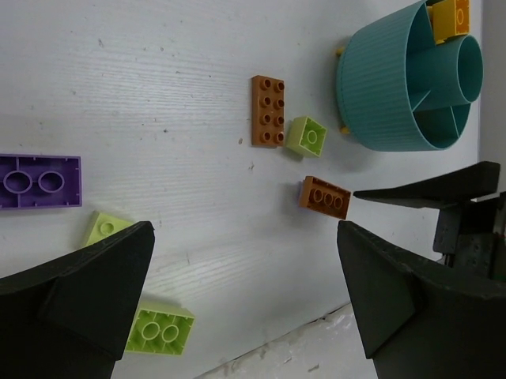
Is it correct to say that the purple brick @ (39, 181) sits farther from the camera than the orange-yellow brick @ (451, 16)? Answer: No
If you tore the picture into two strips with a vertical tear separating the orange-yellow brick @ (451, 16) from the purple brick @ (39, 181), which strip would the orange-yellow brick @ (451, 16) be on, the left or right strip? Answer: Right
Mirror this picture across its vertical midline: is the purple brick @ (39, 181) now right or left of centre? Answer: Right
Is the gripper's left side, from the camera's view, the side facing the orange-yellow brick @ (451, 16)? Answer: No
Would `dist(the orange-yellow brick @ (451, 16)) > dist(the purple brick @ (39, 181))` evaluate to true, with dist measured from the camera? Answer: Yes
